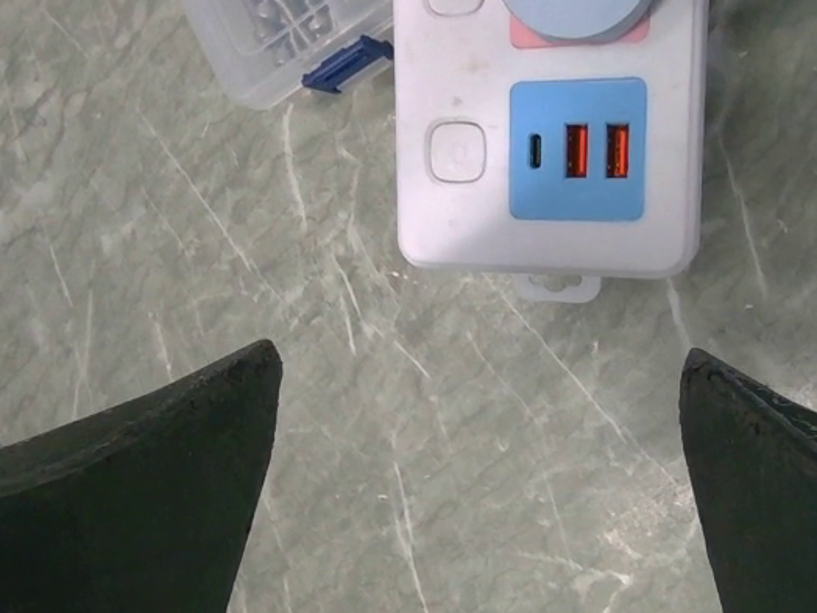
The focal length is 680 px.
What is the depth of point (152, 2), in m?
0.28
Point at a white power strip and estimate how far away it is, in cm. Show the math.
Location: (548, 130)
Opposite edges: (396, 101), (702, 101)
Size in the image = 702 - 396 = 306 px
Real size ≈ 7.7 cm
Distance = focal length · real size / size in the image = 680 · 7.7 / 306 = 17.1 cm
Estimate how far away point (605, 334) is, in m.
0.25
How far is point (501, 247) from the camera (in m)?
0.17
